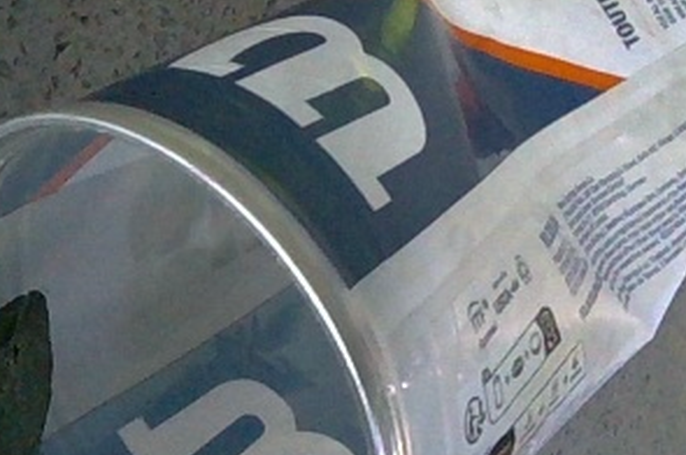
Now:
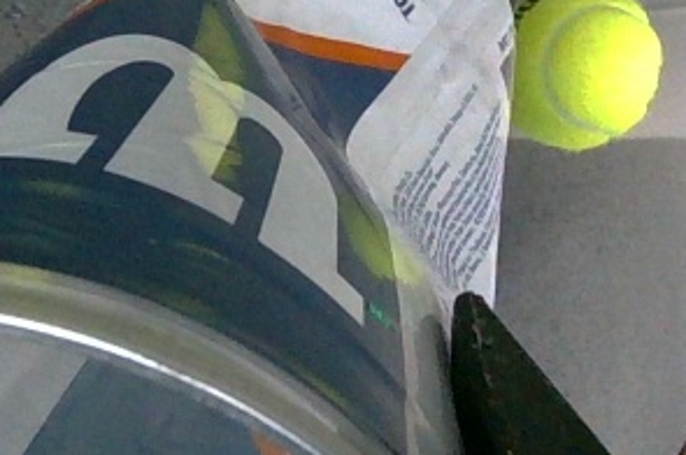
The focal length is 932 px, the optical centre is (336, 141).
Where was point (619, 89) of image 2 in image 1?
out of view
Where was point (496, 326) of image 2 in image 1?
on the gripper
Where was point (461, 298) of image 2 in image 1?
on the gripper
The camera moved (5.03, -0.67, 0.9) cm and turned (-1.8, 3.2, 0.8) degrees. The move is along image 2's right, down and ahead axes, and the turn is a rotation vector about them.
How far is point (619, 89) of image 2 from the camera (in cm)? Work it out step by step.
Same point in image 1: out of view, so can't triangulate
Depth by eye ≈ 35.6 cm
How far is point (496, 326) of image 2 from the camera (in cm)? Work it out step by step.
Same point in image 1: it moves with the camera, so can't triangulate
Depth by eye ≈ 9.2 cm
